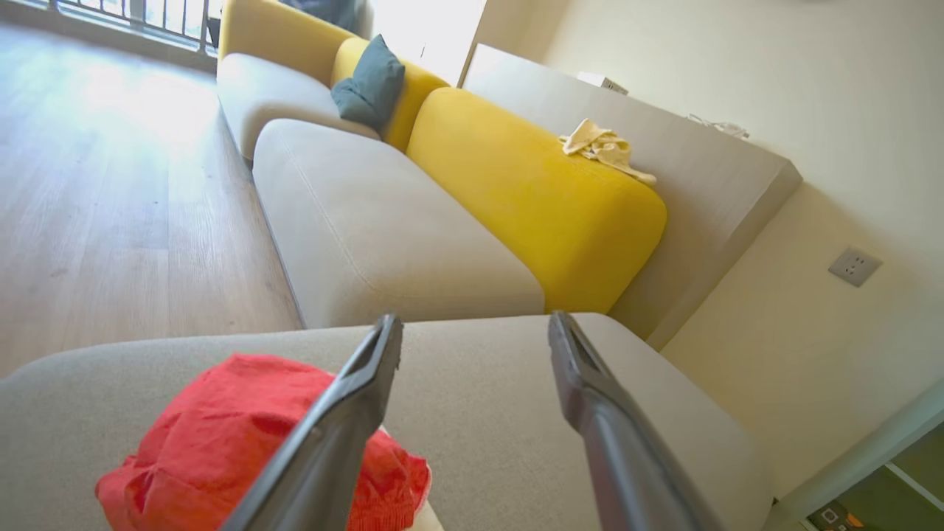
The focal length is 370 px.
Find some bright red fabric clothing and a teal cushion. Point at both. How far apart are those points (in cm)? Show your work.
Bright red fabric clothing: at (178, 485), depth ≈ 19.4 cm
Teal cushion: at (365, 94), depth ≈ 159.7 cm
Offset in the image plane ≈ 92.6 cm
Depth offset = 159.7 - 19.4 = 140.3 cm
Total distance = √(offset in the image plane² + depth offset²) = √(92.6² + 140.3²) = 168.1 cm
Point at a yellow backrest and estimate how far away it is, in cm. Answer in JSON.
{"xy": [565, 209], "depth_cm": 95.7}
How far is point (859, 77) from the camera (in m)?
0.955
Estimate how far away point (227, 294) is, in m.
0.979
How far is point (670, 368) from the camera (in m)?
0.839
